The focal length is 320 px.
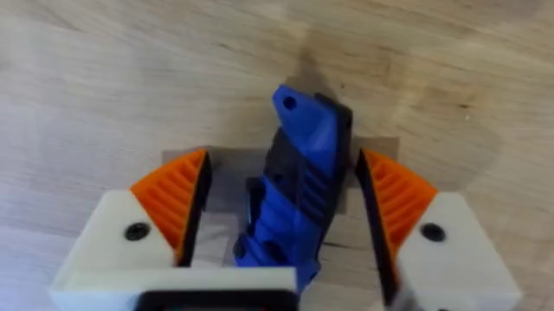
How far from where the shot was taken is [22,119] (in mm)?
192

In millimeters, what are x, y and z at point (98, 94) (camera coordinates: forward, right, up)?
(189, -109, 34)

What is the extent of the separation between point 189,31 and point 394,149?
5.68 inches

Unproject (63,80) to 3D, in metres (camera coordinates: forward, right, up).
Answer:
(0.186, -0.128, 0.042)

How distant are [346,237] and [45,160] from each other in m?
0.20

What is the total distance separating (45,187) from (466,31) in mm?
278

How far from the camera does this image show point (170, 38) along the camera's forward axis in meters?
0.18

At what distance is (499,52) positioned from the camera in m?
0.19

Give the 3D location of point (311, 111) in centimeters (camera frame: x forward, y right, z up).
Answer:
(18.4, 1.8, 2.3)

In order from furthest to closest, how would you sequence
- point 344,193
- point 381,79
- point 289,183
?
1. point 344,193
2. point 381,79
3. point 289,183

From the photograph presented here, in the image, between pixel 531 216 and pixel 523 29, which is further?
pixel 531 216

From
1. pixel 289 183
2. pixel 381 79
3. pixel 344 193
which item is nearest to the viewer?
pixel 289 183

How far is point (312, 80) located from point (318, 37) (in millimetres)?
25

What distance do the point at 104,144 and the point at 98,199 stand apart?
0.04 meters

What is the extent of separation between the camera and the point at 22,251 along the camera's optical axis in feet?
0.72

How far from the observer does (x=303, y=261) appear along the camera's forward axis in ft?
0.64

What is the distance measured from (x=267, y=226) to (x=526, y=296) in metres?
0.21

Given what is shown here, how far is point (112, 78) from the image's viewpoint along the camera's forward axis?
0.612 ft

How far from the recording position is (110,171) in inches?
8.03

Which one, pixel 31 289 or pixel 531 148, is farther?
pixel 31 289

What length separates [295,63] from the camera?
7.37 inches

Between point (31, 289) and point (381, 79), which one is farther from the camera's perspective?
point (31, 289)

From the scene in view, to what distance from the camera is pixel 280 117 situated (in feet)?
0.62
